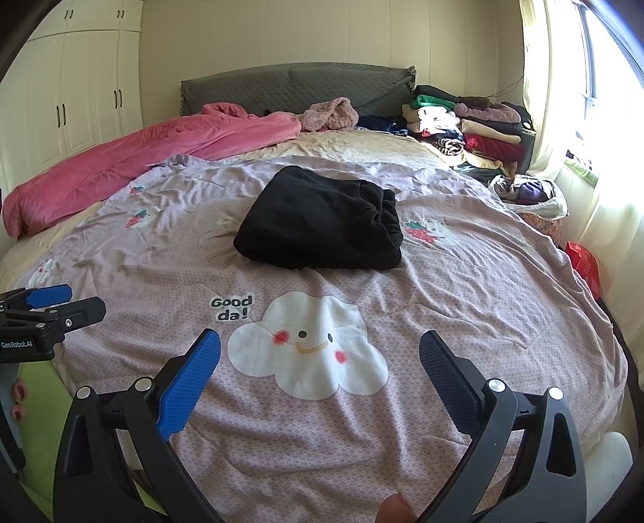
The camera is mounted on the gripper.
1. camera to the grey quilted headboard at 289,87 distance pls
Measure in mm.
1722 mm
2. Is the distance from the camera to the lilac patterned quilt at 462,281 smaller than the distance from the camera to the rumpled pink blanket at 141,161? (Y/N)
Y
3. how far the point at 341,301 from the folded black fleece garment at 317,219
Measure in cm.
10.3 cm
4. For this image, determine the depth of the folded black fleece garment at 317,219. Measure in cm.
28.7 cm
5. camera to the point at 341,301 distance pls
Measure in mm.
240 mm
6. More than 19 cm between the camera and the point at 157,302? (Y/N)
Y
